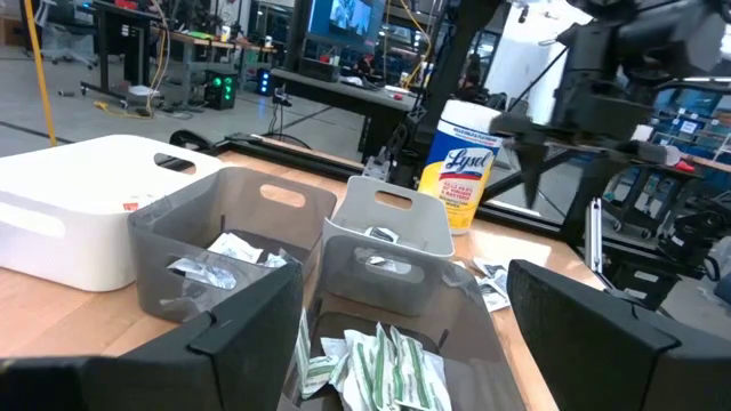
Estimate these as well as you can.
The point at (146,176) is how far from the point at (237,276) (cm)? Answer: 26.3 cm
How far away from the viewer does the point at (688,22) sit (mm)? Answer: 310 mm
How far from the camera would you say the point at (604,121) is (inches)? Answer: 13.8 in
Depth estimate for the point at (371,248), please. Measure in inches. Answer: 14.1 in
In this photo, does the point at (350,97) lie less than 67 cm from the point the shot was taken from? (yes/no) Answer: no
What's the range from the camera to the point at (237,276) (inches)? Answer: 11.6 in
